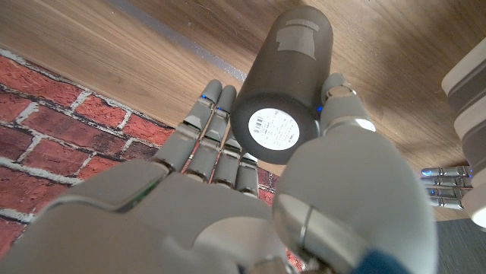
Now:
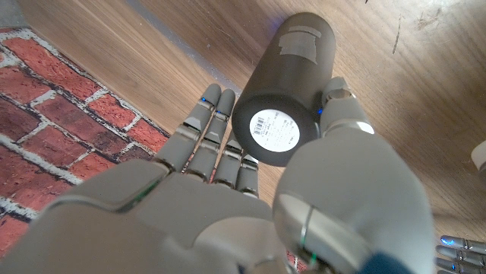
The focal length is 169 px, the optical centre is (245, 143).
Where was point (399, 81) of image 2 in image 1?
[376, 27]
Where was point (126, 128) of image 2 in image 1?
[120, 126]
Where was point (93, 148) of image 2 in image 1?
[94, 152]
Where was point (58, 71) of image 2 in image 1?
[32, 81]
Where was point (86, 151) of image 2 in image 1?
[88, 155]
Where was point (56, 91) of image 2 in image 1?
[38, 103]
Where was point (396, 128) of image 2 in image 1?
[376, 73]
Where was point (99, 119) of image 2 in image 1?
[90, 123]
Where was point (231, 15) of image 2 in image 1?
out of view
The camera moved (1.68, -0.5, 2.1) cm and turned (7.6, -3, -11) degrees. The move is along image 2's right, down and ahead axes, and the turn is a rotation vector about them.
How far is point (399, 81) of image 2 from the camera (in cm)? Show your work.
Same point in image 1: (376, 27)
Lens distortion: small, but non-square pixels can throw off triangulation
Depth by eye ~ 22.6 cm
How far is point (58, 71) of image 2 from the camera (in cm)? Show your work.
Same point in image 1: (32, 81)
Lens distortion: small, but non-square pixels can throw off triangulation
Depth by eye ~ 42.7 cm
